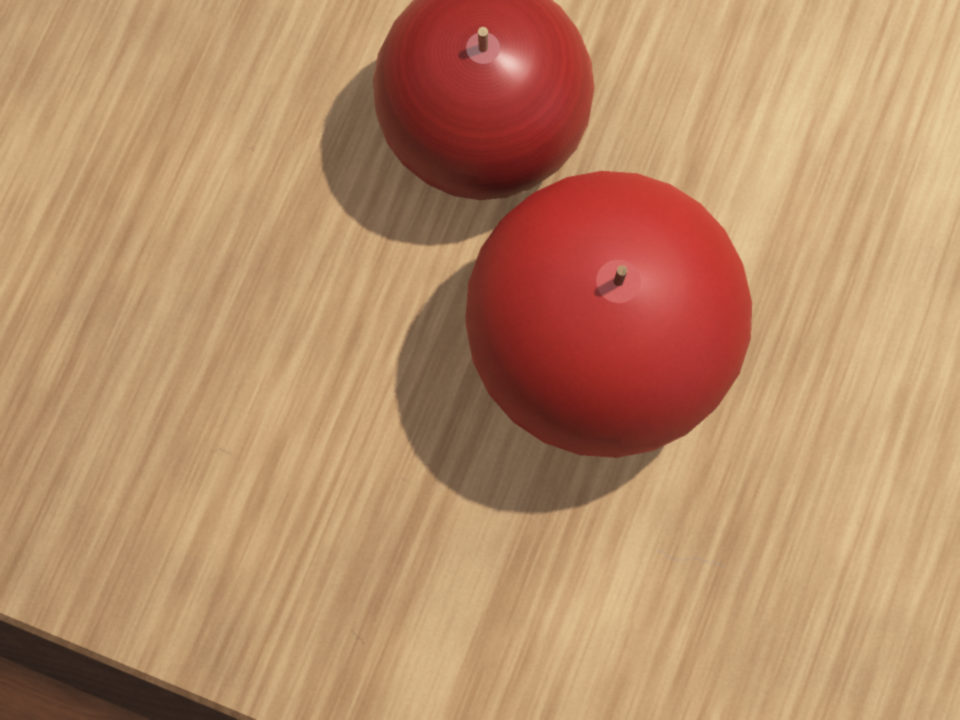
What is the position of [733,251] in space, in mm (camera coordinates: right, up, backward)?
(65, 28, -386)

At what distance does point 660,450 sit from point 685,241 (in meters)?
0.078

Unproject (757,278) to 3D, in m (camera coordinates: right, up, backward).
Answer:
(0.081, 0.024, -0.437)

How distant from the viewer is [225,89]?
0.450 meters

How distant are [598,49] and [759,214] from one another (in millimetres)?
70

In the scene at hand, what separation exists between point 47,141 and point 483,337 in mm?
157

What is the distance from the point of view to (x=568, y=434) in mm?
382

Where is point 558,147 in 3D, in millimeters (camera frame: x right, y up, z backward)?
(21, 57, -405)

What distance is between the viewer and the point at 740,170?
44.4cm

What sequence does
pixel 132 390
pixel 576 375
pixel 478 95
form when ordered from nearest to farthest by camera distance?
1. pixel 576 375
2. pixel 478 95
3. pixel 132 390

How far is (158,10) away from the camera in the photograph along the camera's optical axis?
45.5 centimetres

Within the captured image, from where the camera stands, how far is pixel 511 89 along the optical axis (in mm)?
391

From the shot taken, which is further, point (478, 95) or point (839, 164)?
point (839, 164)

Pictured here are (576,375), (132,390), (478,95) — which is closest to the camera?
(576,375)

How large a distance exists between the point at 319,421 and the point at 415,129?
89 millimetres

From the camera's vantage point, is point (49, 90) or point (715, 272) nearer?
point (715, 272)

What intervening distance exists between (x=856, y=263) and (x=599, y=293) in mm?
110

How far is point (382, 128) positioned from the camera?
41.5 centimetres

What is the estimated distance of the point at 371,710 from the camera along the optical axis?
0.413 m

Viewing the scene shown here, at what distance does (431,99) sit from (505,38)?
0.082ft

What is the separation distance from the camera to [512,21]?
1.295 feet

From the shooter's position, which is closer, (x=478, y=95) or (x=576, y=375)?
(x=576, y=375)

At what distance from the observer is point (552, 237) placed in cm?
37.2
